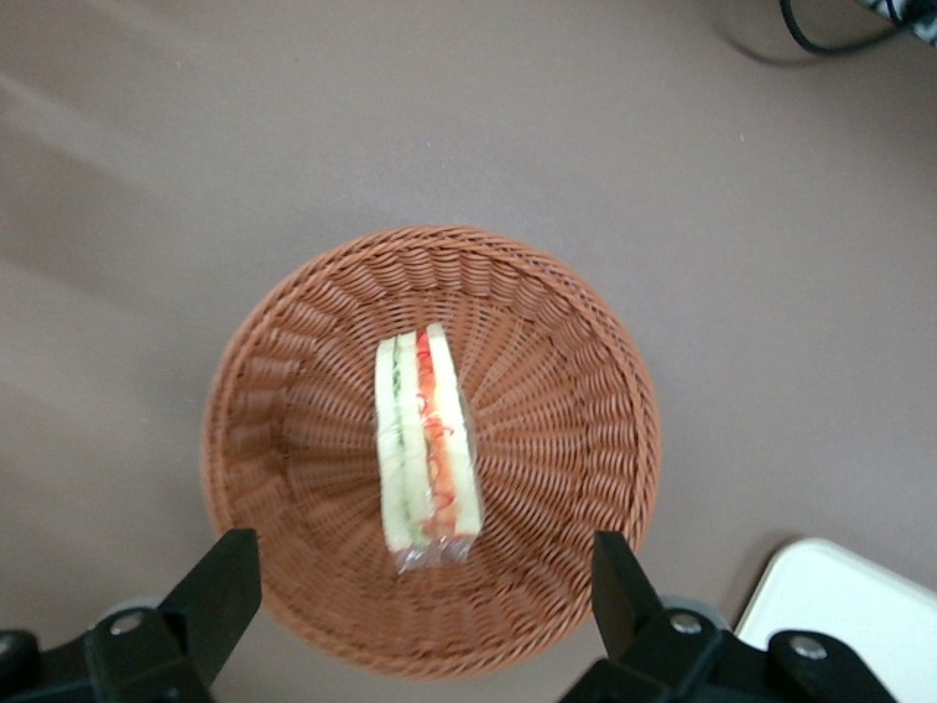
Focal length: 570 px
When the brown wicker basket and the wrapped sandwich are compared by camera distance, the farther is the brown wicker basket.
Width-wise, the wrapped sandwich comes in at 53 mm.
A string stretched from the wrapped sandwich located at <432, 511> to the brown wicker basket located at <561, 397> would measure 150 mm.
